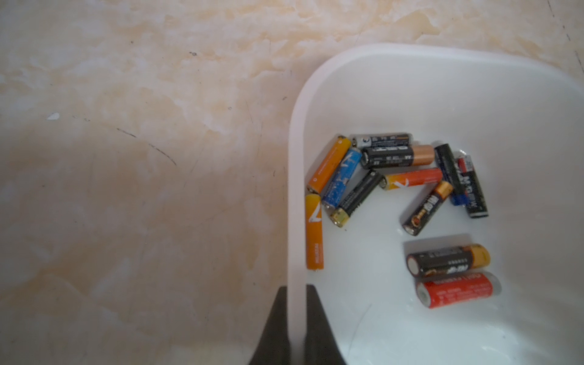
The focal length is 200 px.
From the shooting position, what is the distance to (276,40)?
16.8 cm

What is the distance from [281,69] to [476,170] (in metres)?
0.166

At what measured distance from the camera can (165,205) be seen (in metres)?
0.130

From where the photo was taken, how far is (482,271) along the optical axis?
137 mm

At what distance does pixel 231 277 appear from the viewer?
124 millimetres

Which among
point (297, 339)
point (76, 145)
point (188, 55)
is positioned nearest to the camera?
point (297, 339)

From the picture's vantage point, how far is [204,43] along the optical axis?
0.160 m

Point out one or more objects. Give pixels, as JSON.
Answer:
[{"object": "storage box", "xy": [296, 189]}]

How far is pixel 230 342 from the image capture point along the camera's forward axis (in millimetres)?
117

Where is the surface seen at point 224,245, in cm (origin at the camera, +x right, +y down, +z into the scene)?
(-4.3, 3.8, 12.8)

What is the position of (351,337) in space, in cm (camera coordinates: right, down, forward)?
(3.4, 8.7, 12.1)

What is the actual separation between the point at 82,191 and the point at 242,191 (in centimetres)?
9.7

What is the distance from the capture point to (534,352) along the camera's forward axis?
0.130 metres

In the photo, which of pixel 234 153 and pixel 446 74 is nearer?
pixel 446 74

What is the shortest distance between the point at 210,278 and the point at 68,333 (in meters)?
0.075

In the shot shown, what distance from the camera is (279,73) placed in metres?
0.161

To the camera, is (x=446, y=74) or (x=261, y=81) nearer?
(x=446, y=74)
